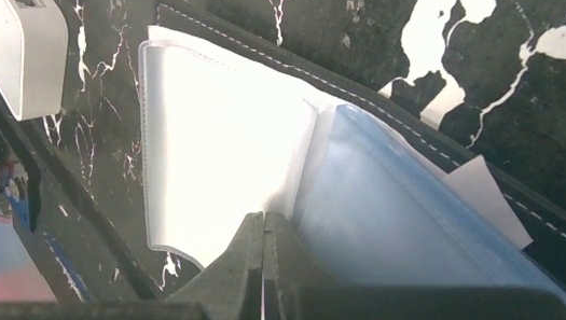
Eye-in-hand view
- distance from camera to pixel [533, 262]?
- About 9.3 centimeters from the camera.
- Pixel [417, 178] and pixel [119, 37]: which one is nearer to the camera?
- Pixel [417, 178] is closer to the camera.
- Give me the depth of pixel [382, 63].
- Looks like 11.4 centimeters.
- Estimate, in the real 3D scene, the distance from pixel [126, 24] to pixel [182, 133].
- Somewhere around 5.7 centimeters.
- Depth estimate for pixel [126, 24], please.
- That's 19.2 centimeters.
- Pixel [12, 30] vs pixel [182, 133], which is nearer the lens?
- Pixel [182, 133], it seems.
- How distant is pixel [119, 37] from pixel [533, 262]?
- Looks like 17.7 centimeters.
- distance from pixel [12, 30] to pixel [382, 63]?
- They're about 20.1 centimeters apart.
